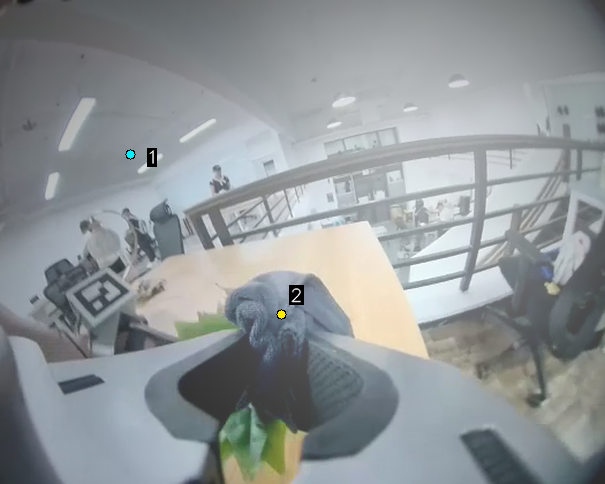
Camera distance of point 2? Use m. about 0.09 m
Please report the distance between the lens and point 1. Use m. about 3.59 m
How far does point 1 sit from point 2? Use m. about 6.93 m
